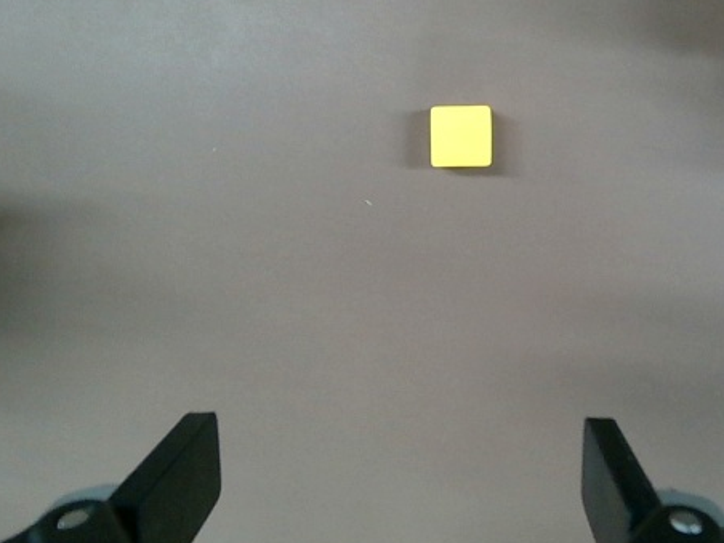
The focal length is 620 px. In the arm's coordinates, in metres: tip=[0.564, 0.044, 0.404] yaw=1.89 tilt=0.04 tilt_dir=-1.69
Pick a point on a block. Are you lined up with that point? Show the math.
Block: pixel (463, 138)
Where the gripper would land: (449, 229)
Gap right in the image ≈ 0.014 m
Gap up in the image ≈ 0.082 m
Image right, in the arm's axes = (cos(yaw), sin(yaw)) = (cos(1.89), sin(1.89)) = (-0.314, 0.949)
Image up, in the arm's axes = (-sin(yaw), cos(yaw)) = (-0.949, -0.314)
Move = gap right · image right + gap up · image up = 0.014 · (-0.314, 0.949) + 0.082 · (-0.949, -0.314) = (-0.082, -0.012) m
Goal = tip + move = (0.564, 0.044) + (-0.082, -0.012) = (0.482, 0.032) m
Length of the move = √((-0.082)² + (-0.012)²) = 0.083 m
Lined up (within 0.02 m)? 0.083 ≥ 0.02, so no
